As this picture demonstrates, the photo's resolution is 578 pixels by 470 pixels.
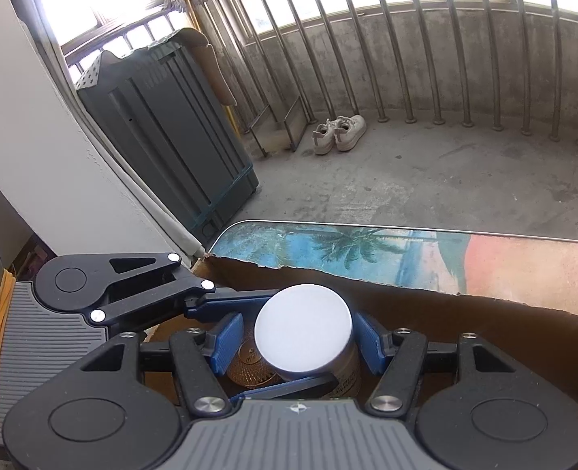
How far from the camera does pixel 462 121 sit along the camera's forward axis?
1121mm

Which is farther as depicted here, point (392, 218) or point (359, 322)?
point (392, 218)

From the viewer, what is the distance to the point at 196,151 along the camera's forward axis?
1005 mm

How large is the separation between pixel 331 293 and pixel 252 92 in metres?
1.752

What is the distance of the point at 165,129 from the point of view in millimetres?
892

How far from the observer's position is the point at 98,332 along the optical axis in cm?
10.9

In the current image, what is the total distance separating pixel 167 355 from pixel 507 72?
1.383m

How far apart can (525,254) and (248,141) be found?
4.872ft

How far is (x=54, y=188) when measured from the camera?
1.947 feet

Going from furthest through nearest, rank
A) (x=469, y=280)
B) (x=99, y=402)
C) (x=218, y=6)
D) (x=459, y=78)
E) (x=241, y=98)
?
1. (x=241, y=98)
2. (x=218, y=6)
3. (x=459, y=78)
4. (x=469, y=280)
5. (x=99, y=402)

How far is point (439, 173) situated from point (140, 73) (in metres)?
1.075

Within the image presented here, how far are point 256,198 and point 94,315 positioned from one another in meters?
1.183

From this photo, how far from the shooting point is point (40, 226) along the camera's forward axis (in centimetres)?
57.4

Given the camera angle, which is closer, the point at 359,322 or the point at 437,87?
the point at 359,322

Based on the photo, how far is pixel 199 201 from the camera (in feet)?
3.478

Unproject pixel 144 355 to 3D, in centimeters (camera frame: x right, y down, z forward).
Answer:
(-4.7, 3.8, 8.3)

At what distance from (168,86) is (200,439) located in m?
1.038

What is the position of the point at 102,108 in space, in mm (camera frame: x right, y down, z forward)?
(-553, -376, 711)

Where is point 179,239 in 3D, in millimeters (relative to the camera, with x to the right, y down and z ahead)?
(-372, 12, 982)

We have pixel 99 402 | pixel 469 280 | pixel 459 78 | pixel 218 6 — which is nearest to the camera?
pixel 99 402

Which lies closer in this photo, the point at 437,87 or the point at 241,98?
the point at 437,87

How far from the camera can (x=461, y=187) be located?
0.916m

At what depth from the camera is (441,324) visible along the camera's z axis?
0.436 ft
